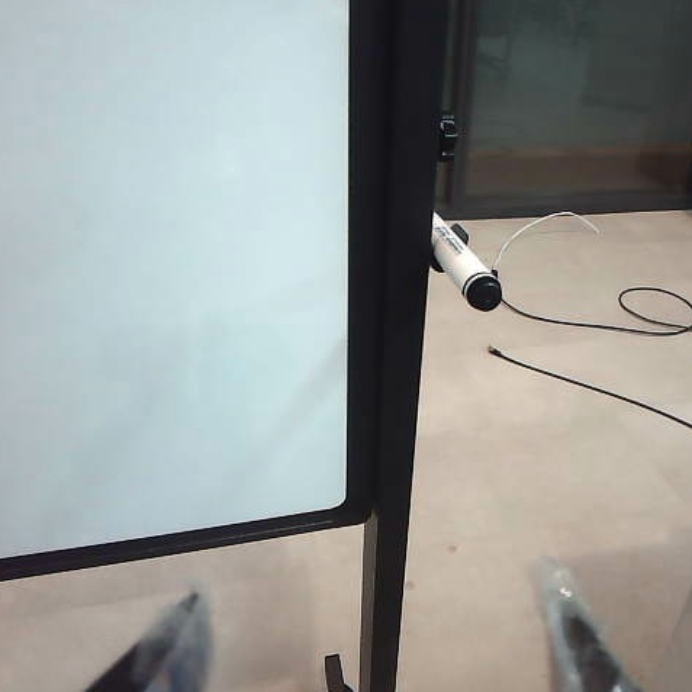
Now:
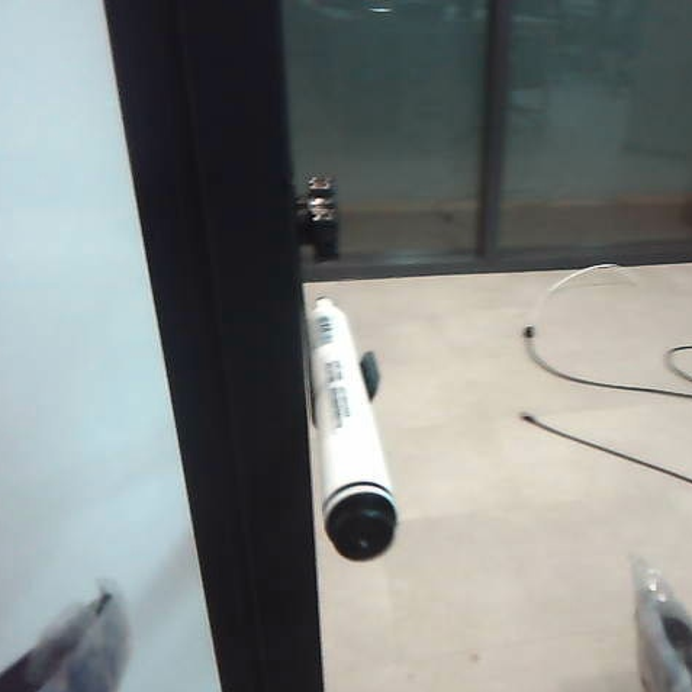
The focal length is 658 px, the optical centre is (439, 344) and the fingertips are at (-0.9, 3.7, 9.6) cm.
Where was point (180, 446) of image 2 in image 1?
[350, 263]
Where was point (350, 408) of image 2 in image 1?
[461, 245]
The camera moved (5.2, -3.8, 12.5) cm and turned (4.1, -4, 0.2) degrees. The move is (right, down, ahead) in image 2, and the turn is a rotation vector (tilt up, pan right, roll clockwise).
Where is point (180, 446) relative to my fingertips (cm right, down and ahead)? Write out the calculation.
In image 1: (350, 263)
Lens distortion: small
Without the rotation = (350, 263) rotated by (-4.1, 4, -0.2) degrees = (397, 311)
Shift in x = 397 - 180 = 217 px
Pixels from centre = 397 - 439 = -42 px
Depth = (focal length * move right - pixels from centre * move ahead) / shift = (658 * 5.2 - (-42) * 12.5) / 217 = (3421.6 - (-525)) / 217 = 3946.6 / 217 = 18.2 cm
Right of the camera = (x - centre x) * depth / focal length = (180 - 439) * 18.2 / 658 = -7.2 cm
Down from the camera = (y - centre y) * depth / focal length = (446 - 344) * 18.2 / 658 = 2.8 cm
Offset = (right, down, depth) - fingertips = (-7.2, 2.8, 18.2) - (-0.9, 3.7, 9.6) = (-6.3, -0.9, 8.6) cm
Between the fingers? no
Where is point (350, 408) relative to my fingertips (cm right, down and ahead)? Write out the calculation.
In image 1: (461, 245)
Lens distortion: small
Without the rotation = (461, 245) rotated by (-4.1, 4, -0.2) degrees = (507, 292)
Shift in x = 507 - 350 = 157 px
Pixels from centre = 507 - 439 = 68 px
Depth = (focal length * move right - pixels from centre * move ahead) / shift = (658 * 5.2 - 68 * 12.5) / 157 = (3421.6 - 850) / 157 = 2571.6 / 157 = 16.4 cm
Right of the camera = (x - centre x) * depth / focal length = (350 - 439) * 16.4 / 658 = -2.2 cm
Down from the camera = (y - centre y) * depth / focal length = (408 - 344) * 16.4 / 658 = 1.6 cm
Offset = (right, down, depth) - fingertips = (-2.2, 1.6, 16.4) - (-0.9, 3.7, 9.6) = (-1.3, -2.1, 6.8) cm
Between the fingers? no
